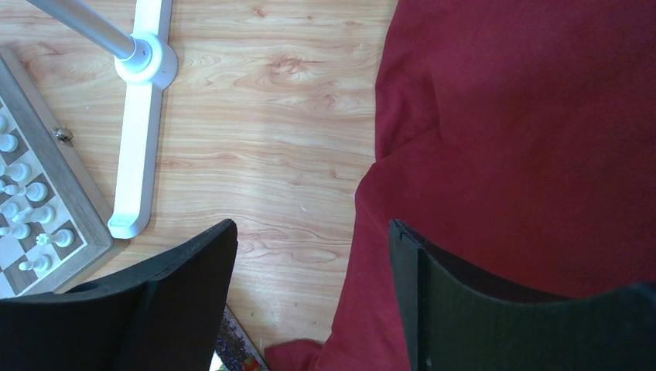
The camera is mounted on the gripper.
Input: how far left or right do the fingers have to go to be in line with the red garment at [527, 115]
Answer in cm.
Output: 11.1 centimetres right.
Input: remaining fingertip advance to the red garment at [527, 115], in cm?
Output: 5.7 centimetres.
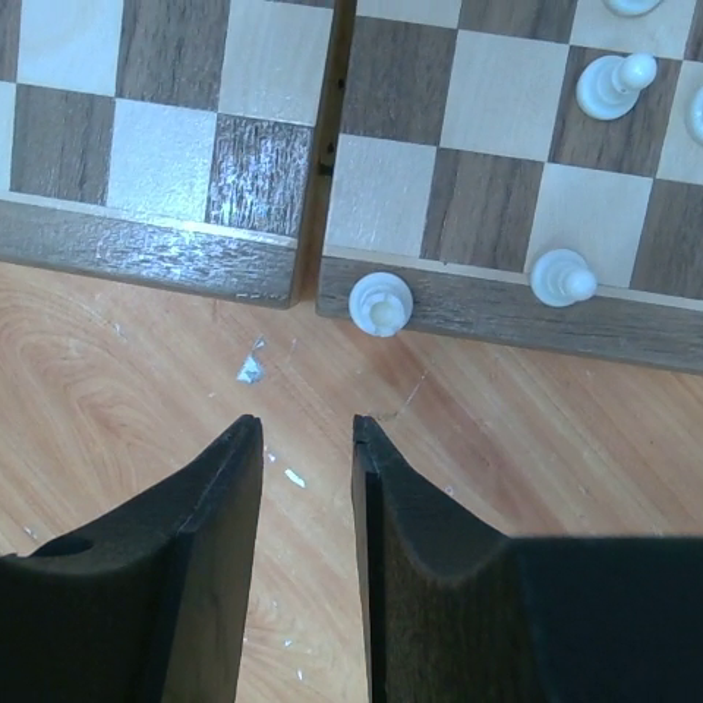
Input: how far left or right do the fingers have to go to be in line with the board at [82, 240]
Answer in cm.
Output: 6.8 centimetres left.
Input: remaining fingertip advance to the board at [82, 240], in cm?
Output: 6.3 centimetres.
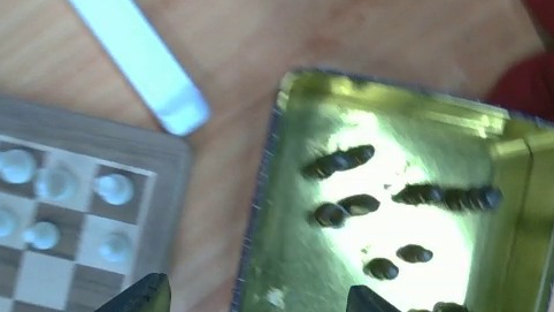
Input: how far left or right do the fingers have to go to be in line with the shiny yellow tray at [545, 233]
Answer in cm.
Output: 16.6 centimetres right.
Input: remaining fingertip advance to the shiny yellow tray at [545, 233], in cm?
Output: 10.2 centimetres.
